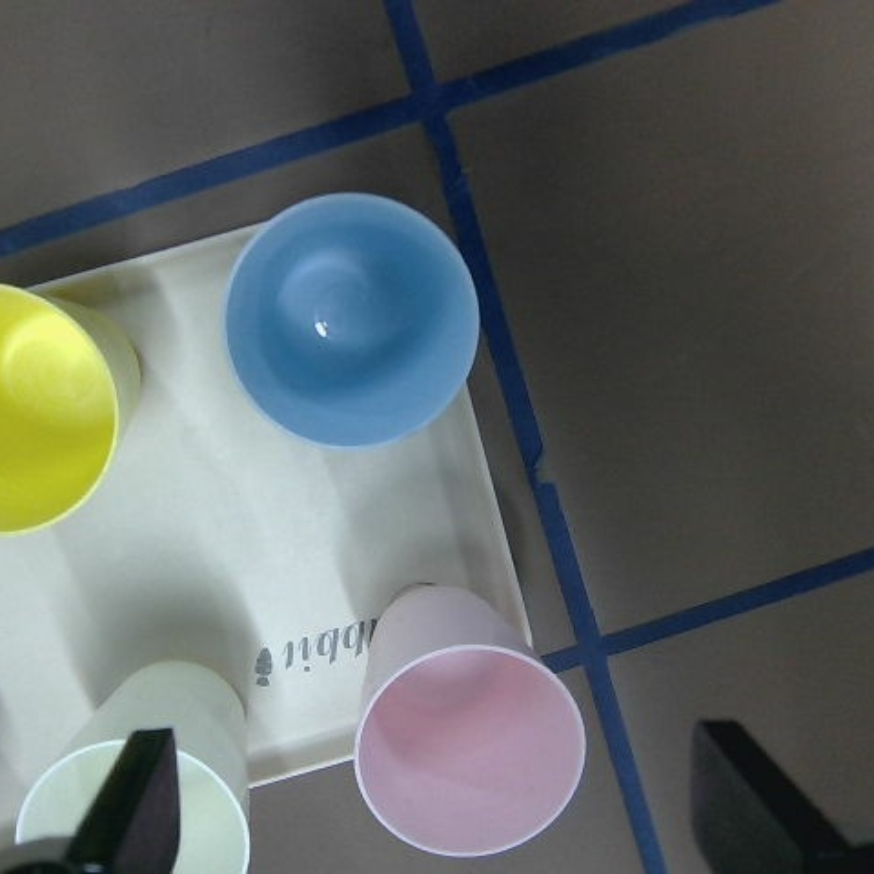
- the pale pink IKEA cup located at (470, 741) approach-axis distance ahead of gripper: 17 centimetres
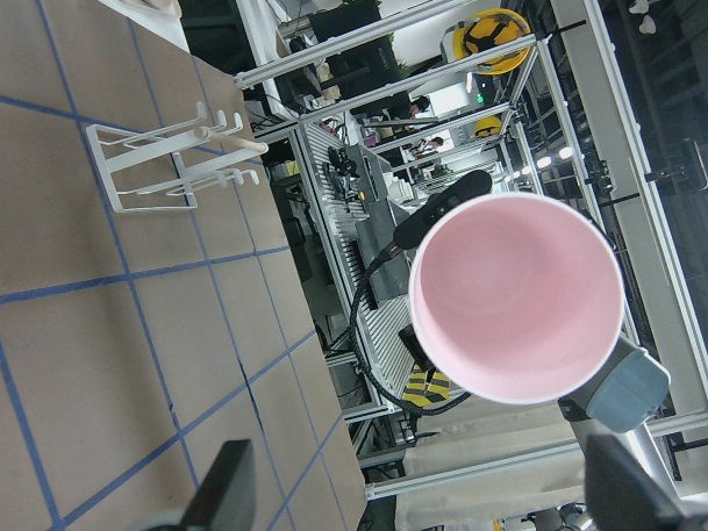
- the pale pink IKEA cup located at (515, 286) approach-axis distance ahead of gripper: 17 centimetres
